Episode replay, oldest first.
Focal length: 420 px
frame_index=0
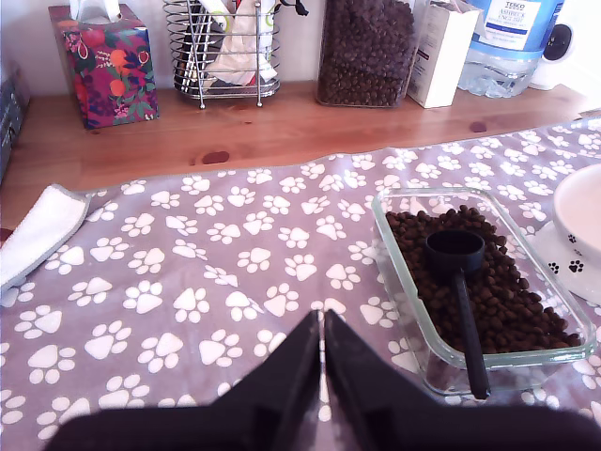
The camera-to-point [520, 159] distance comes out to 570 mm.
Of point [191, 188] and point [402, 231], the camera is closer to point [402, 231].
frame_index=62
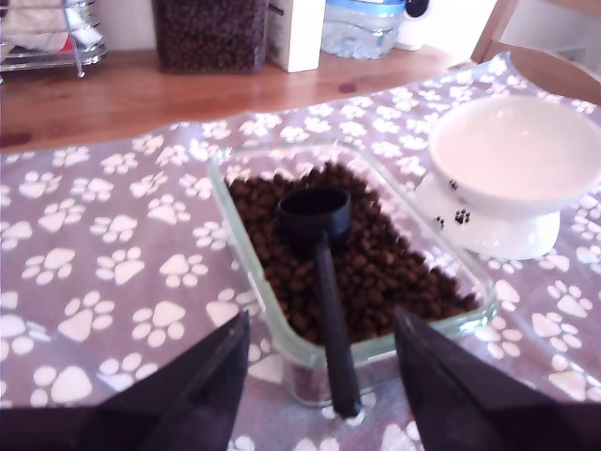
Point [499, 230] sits 333 mm from the camera.
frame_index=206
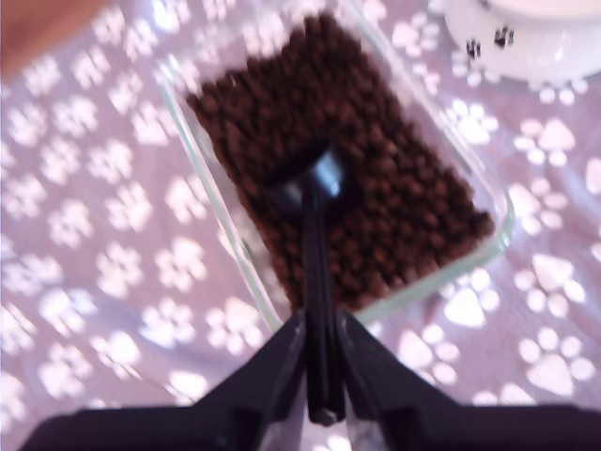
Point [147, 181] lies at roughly 291 mm from the camera.
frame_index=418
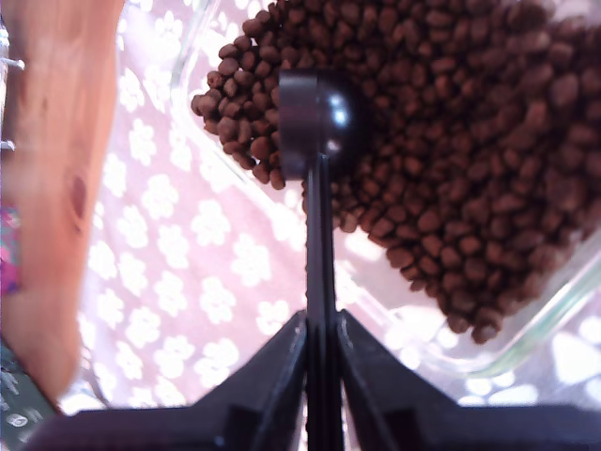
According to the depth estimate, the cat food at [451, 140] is 157 mm from the camera.
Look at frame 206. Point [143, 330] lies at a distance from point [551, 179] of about 252 mm.
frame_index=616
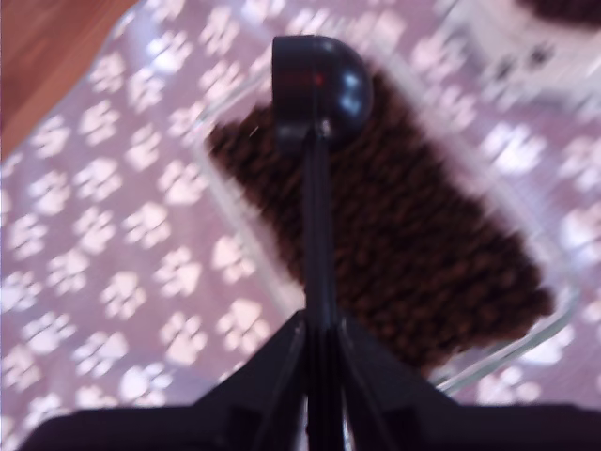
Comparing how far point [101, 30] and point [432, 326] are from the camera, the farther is point [101, 30].
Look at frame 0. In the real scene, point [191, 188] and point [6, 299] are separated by 195 mm, point to point.
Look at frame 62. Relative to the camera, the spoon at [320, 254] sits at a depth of 227 mm.
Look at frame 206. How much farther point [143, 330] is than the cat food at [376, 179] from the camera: 41 mm.
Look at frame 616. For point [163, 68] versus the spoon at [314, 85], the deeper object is point [163, 68].
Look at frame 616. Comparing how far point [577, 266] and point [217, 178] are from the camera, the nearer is point [577, 266].
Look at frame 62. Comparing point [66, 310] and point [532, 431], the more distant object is point [66, 310].
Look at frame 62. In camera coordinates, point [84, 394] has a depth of 210 mm.
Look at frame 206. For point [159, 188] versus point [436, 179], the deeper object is point [159, 188].
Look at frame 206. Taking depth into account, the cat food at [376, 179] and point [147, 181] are 163 mm apart.
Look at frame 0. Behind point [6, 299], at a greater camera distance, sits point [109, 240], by 56 mm.
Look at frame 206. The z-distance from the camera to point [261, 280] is 195 mm.
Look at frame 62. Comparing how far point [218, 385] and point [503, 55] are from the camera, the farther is point [503, 55].
